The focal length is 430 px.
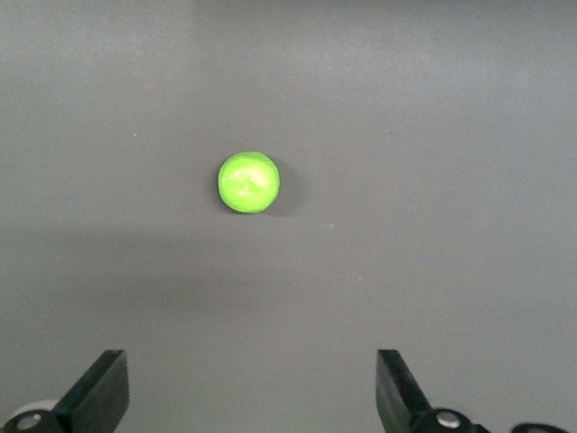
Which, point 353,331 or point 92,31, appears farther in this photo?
point 353,331

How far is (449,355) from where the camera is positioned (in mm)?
641

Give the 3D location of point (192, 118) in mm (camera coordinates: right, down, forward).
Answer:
(-127, -129, 558)

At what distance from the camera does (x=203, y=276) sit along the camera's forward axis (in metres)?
0.604

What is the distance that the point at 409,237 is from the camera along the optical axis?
601mm

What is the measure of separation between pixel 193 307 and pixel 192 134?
248 millimetres

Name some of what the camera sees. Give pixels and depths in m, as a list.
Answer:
- apple (248,181): 0.511 m

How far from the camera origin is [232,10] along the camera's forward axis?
1.742ft

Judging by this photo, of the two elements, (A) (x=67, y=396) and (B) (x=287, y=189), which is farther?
(B) (x=287, y=189)

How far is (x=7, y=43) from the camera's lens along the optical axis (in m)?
0.530

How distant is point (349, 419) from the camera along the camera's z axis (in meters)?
0.661

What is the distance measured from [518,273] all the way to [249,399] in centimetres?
43.8

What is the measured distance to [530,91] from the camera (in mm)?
565

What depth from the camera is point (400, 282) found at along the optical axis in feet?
2.017

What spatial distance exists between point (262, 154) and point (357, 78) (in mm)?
157

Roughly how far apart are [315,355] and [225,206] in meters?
0.261

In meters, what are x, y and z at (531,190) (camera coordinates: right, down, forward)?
(0.333, -0.036, 0.592)

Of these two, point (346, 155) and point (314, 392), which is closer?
point (346, 155)
